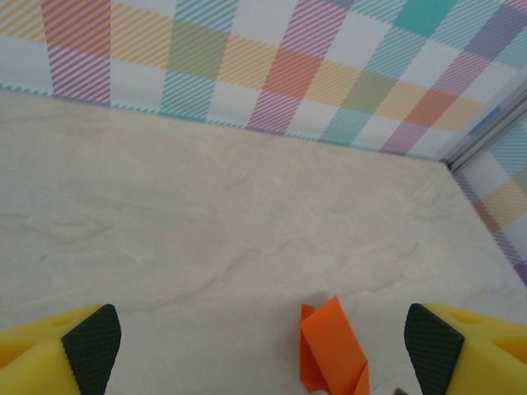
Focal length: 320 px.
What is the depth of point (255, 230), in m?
0.51
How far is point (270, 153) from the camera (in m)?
0.63
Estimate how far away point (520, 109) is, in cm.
73.5
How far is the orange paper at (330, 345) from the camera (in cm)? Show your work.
Actual size ≈ 7.7 cm
Edge pixels: (300, 345), (360, 345)
Size in pixels = 360 − 300 = 60 px
Distance from the camera = focal length × actual size / size in pixels = 320 × 7.7 / 60 = 41.1 cm
